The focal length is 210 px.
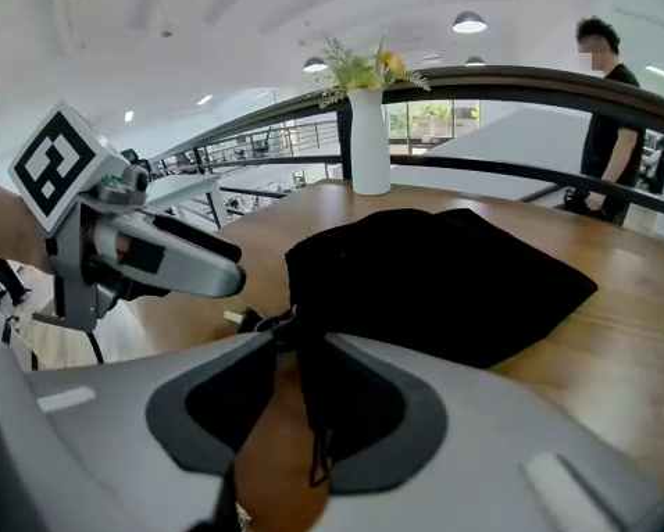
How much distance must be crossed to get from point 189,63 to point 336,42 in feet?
15.202

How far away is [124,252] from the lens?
9.7cm

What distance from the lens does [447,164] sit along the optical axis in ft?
1.608

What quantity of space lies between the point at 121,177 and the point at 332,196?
0.450m

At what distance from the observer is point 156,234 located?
108 mm

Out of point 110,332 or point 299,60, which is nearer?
point 110,332

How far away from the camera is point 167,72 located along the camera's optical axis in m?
2.116

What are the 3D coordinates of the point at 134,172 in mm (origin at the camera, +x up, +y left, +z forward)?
(71, 158, 114)

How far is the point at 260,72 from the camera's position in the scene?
3294 millimetres

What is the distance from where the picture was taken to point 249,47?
106.70 inches

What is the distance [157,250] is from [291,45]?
5.867m

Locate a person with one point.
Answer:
(607, 120)

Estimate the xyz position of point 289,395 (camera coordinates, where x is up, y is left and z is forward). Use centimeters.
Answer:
(-10.6, 3.1, 16.1)

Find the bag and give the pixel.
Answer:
[441,272]

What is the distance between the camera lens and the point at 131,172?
0.112m

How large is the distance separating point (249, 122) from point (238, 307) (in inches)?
36.19

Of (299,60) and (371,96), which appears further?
(299,60)

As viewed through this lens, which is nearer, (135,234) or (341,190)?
(135,234)

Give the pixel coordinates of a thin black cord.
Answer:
(316, 445)

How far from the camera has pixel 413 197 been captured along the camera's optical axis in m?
0.447
